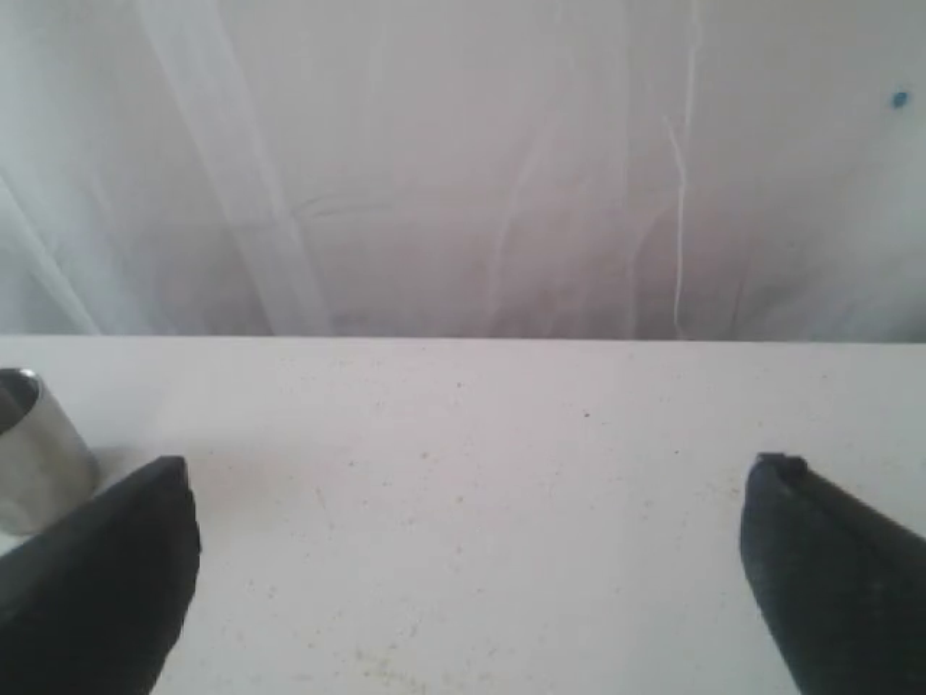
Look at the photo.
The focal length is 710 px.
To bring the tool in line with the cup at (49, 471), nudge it left.
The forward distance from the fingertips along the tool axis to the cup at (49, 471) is 274 mm.
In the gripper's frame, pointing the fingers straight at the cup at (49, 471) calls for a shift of 250 mm to the left and 169 mm down.
